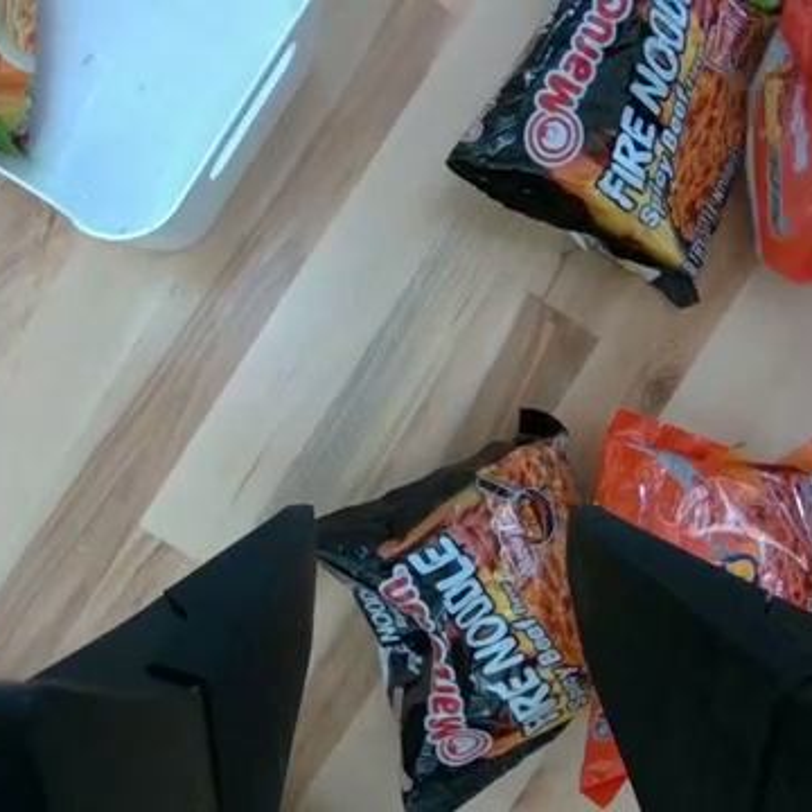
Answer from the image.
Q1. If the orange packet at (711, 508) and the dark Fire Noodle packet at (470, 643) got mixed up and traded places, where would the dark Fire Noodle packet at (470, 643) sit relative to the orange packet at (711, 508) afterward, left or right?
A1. Right

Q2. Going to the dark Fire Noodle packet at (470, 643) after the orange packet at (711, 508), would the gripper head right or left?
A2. Left

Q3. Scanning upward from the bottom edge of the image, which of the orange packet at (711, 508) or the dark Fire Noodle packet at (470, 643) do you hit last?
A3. The orange packet

